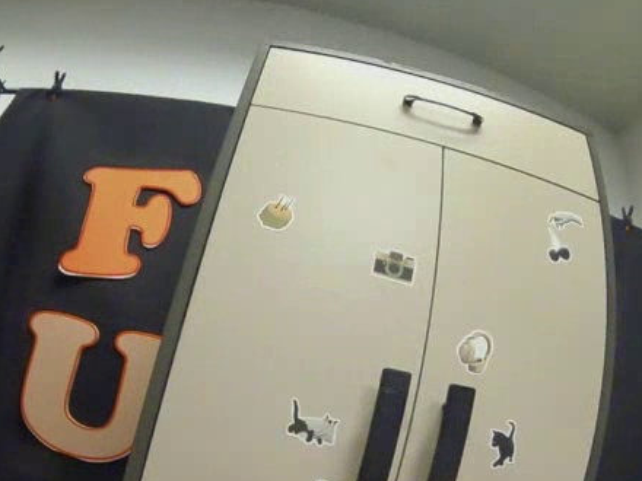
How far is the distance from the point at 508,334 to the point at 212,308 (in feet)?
1.08

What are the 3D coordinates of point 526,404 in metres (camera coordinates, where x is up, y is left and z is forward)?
(-0.191, -0.239, 0.460)

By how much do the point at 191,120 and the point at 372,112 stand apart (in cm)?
61.8

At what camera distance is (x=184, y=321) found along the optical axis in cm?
44.2

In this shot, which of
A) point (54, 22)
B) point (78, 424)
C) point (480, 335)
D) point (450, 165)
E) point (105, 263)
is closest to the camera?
point (480, 335)

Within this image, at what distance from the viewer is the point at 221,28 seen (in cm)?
185.7

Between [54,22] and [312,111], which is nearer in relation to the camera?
[312,111]

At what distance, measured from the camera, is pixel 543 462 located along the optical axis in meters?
0.43

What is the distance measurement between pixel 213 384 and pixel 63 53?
6.246 feet

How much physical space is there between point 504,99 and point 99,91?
0.99 metres

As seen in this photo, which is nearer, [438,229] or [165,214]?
[438,229]

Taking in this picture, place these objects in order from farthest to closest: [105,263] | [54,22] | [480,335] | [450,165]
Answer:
[54,22]
[105,263]
[450,165]
[480,335]

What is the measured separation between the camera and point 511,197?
22.63 inches

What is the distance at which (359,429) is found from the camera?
426 millimetres

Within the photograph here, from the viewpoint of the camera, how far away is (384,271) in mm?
501

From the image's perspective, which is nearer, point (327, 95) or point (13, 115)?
point (327, 95)

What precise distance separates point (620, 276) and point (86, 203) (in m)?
1.37

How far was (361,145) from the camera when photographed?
579 millimetres

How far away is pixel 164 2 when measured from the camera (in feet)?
6.12

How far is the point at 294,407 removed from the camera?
42.4cm

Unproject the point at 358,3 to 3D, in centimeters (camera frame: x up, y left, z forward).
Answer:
(136.2, -25.0, 207.5)

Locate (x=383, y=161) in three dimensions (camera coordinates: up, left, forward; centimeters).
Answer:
(11.3, -7.9, 57.1)

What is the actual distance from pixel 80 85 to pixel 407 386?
1247 millimetres
